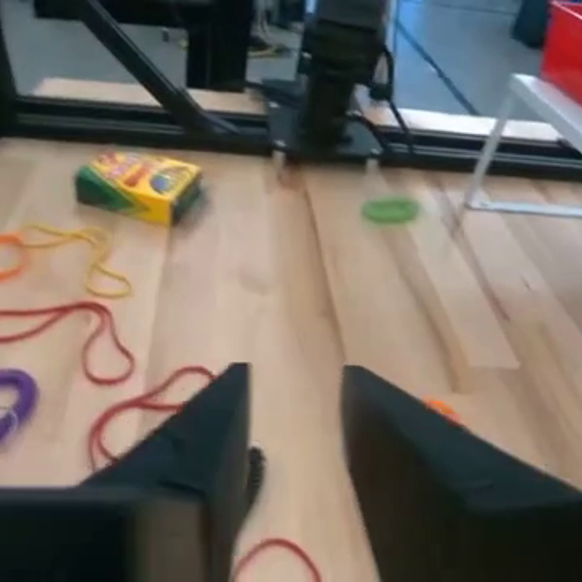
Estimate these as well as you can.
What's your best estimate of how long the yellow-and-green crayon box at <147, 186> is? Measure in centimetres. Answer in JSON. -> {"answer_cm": 10.9}
